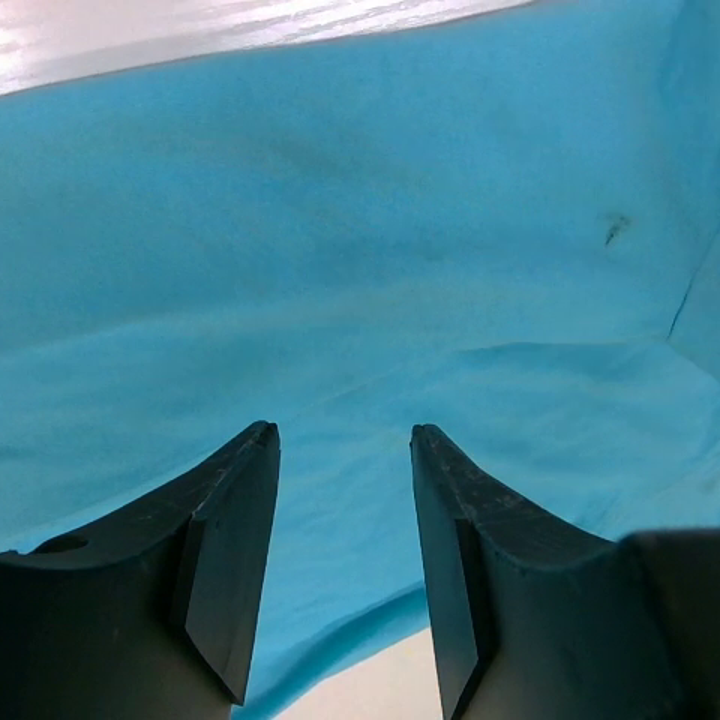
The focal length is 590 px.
### State whether the turquoise cloth located at (x=540, y=231) appears left or right of the gripper.
right

### How far forward must the end effector still travel before its fingertips draw even with the turquoise cloth located at (x=540, y=231)?
0.092 m

